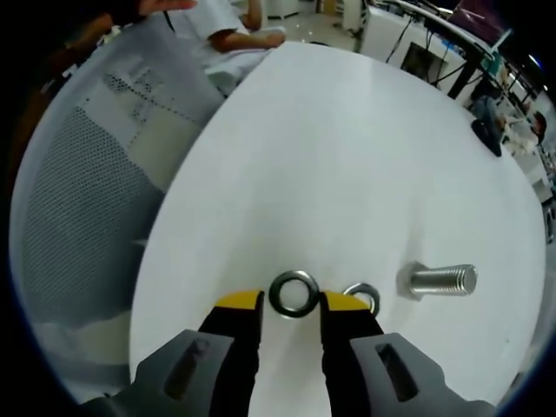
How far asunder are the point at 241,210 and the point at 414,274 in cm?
14.5

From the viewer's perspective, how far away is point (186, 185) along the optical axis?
153mm

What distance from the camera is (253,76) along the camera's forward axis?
20.9 centimetres

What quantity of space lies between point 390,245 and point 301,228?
0.245 feet

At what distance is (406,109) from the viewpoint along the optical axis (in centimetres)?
18.2

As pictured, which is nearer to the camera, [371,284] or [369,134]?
[371,284]

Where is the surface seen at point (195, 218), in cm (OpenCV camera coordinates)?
(-7.5, 0.5, 14.2)

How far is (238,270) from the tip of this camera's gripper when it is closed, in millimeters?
42

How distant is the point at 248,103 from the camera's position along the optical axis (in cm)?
18.5

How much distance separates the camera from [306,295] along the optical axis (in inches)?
4.76

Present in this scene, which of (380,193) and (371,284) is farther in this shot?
(380,193)

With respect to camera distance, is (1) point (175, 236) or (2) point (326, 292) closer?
(2) point (326, 292)

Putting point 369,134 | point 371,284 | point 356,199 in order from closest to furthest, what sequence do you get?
point 371,284 < point 356,199 < point 369,134

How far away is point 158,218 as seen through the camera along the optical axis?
0.14 m

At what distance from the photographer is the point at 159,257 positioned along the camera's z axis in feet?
0.43

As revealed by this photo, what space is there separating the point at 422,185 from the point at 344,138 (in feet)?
0.31

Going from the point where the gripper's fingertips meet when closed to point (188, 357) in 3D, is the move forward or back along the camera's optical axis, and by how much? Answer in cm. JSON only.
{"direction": "back", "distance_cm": 8.3}

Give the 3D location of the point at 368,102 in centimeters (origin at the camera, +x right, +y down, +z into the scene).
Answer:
(10.6, -13.9, 18.4)

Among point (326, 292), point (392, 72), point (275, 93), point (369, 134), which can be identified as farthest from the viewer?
point (392, 72)

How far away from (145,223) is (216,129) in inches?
5.08

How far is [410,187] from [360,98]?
5.06 inches

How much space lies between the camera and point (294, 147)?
161 mm

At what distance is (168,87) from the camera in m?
0.14

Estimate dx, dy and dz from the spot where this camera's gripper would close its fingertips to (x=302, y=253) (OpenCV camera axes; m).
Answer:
(0.009, -0.032, 0.005)

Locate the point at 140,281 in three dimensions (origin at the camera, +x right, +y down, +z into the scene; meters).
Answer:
(-0.135, 0.064, 0.125)

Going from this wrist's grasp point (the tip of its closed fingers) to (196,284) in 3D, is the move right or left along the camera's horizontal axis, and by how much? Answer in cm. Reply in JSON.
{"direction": "left", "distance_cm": 7.2}

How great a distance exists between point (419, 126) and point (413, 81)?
0.520 feet
